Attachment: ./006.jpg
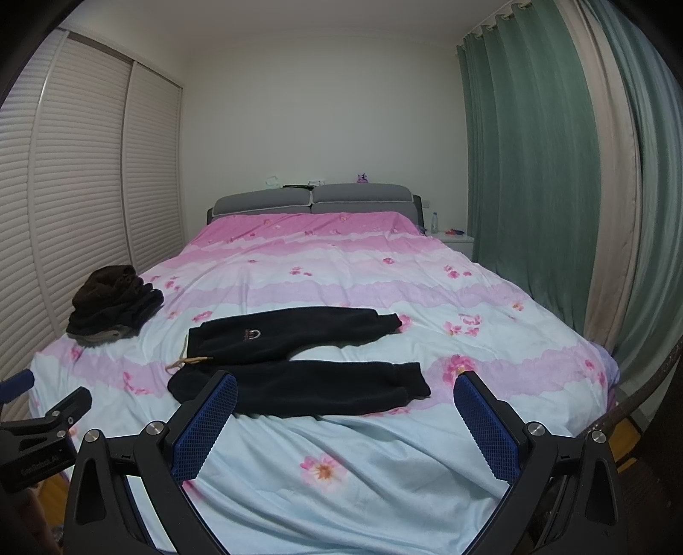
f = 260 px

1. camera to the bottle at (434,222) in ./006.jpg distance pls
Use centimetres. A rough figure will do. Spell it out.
two hundred forty-nine centimetres
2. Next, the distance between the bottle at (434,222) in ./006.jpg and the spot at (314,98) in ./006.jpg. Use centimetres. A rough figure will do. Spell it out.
one hundred seventy-four centimetres
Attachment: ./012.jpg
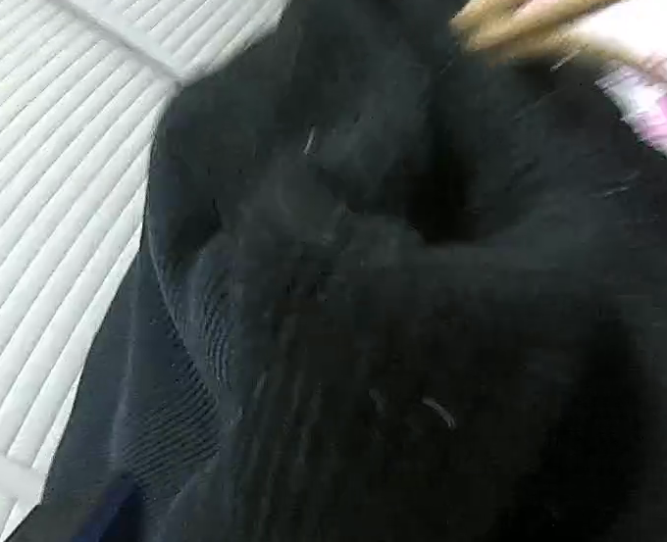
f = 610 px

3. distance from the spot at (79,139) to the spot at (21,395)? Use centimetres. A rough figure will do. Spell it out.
fifty-one centimetres
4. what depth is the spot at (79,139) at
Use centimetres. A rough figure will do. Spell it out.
one hundred seven centimetres
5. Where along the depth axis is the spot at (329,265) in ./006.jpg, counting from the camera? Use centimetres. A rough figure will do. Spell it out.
one hundred two centimetres
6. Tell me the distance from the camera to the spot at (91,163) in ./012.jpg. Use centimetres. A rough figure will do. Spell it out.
one hundred six centimetres
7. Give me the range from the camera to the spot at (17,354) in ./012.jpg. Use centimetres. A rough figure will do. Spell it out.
eighty-three centimetres
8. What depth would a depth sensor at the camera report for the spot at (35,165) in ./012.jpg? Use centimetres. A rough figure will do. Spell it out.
ninety-nine centimetres
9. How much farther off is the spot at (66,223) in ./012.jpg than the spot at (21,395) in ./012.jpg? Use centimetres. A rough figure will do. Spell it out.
seventeen centimetres
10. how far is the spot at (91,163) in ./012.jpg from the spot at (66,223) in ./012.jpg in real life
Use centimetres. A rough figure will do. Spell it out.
fourteen centimetres
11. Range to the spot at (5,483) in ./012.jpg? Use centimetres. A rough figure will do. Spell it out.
seventy-three centimetres
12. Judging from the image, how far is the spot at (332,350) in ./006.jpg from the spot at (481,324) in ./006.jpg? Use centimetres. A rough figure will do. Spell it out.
thirty-nine centimetres
